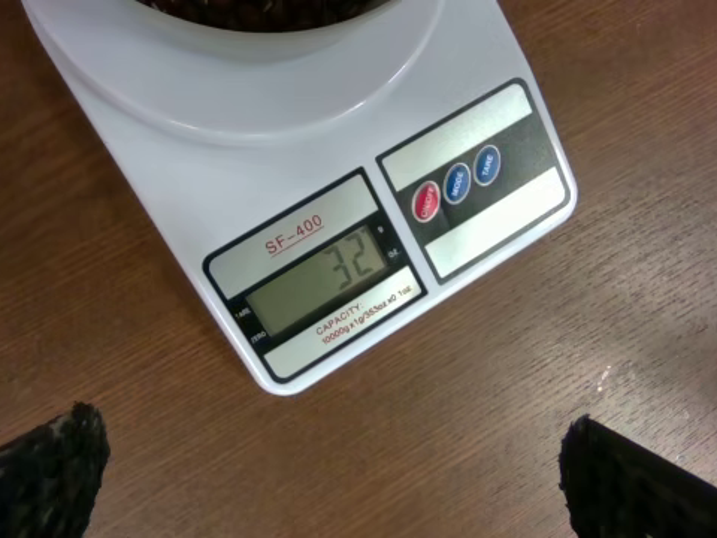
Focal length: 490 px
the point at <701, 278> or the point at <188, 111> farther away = point at <701, 278>
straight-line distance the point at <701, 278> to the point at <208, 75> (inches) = 9.4
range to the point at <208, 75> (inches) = 6.0
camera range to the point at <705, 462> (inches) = 9.5
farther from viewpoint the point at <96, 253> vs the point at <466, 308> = point at <466, 308>
